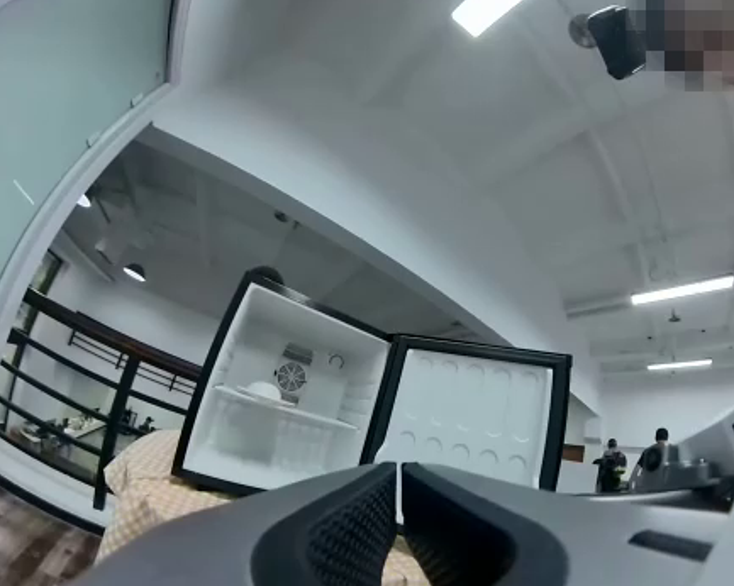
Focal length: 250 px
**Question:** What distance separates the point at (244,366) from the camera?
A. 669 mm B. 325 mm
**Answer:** A. 669 mm

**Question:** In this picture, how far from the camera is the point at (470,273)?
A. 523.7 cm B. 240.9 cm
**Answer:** B. 240.9 cm

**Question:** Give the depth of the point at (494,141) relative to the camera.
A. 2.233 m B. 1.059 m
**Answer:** A. 2.233 m

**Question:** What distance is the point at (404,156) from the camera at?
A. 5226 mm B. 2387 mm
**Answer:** B. 2387 mm

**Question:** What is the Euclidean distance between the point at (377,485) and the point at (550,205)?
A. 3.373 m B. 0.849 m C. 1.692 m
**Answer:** A. 3.373 m

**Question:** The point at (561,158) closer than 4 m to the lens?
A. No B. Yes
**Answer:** B. Yes

